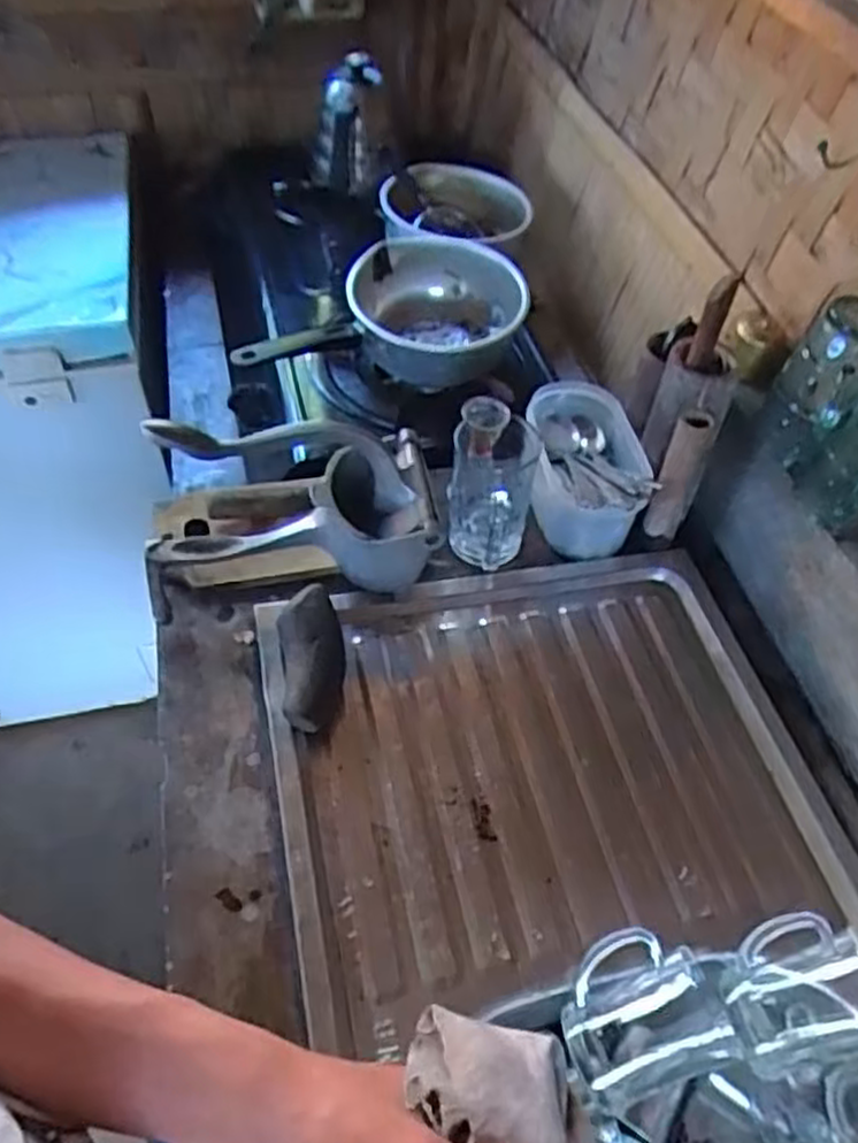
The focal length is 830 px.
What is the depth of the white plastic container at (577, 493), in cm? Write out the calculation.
Endpoints: (587, 381), (587, 560)
True size ≈ 17.2 cm
Size in pixels = 560 − 381 = 179 px
Distance from the camera = focal length × true size / size in pixels = 830 × 17.2 / 179 = 79.8 cm
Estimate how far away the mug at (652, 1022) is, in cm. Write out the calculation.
Endpoints: (623, 930), (623, 1117)
True size ≈ 12.2 cm
Size in pixels = 1117 − 930 = 187 px
Distance from the camera = focal length × true size / size in pixels = 830 × 12.2 / 187 = 54.1 cm
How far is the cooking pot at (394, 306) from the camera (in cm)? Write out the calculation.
Endpoints: (231, 362), (528, 286)
True size ≈ 34.2 cm
Size in pixels = √((528 − 231)² + (362 − 286)²) = 307 px
Distance from the camera = focal length × true size / size in pixels = 830 × 34.2 / 307 = 92.5 cm
